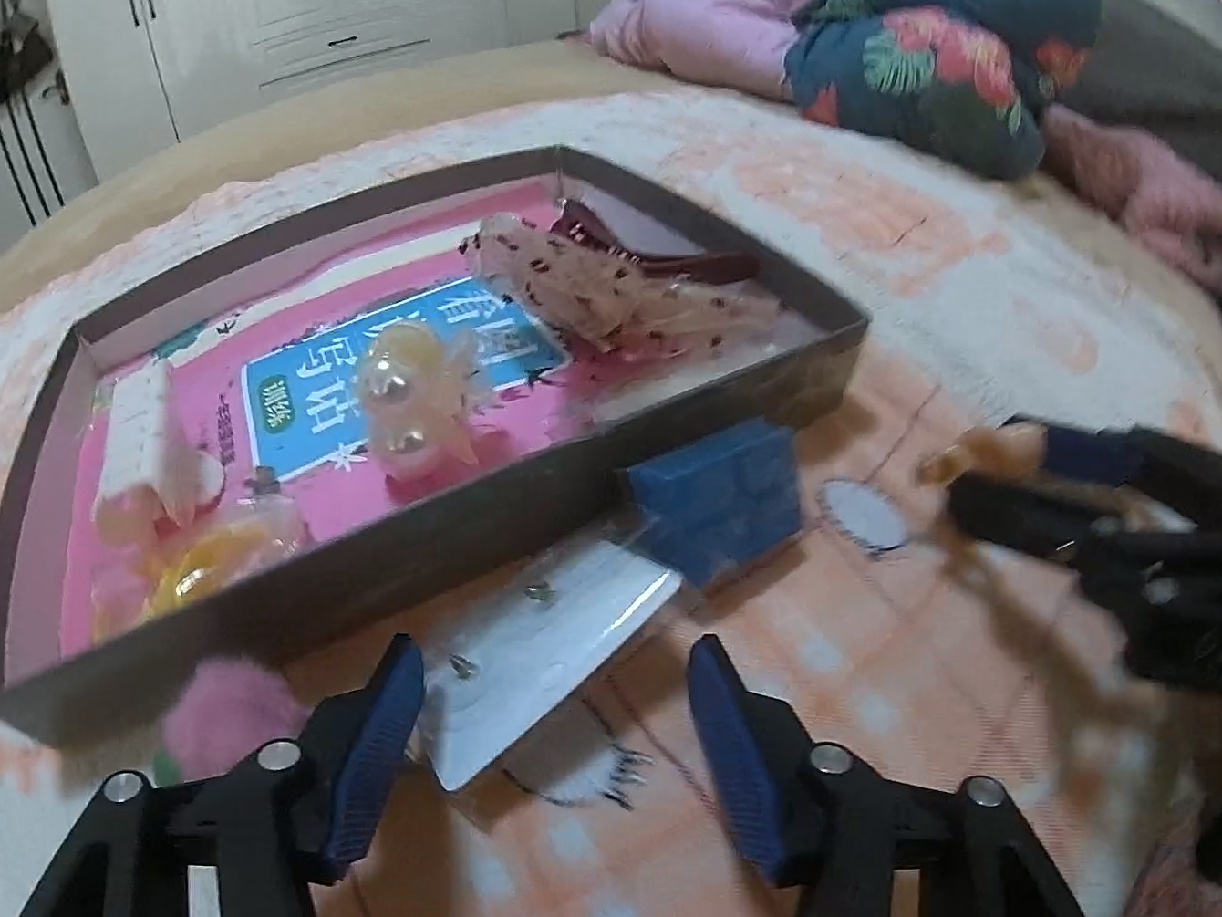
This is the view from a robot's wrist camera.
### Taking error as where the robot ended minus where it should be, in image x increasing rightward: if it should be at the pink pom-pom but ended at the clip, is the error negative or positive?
positive

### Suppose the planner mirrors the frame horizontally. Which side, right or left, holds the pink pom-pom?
right

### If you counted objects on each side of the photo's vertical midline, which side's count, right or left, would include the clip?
right

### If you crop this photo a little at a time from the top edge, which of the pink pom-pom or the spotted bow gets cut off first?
the spotted bow

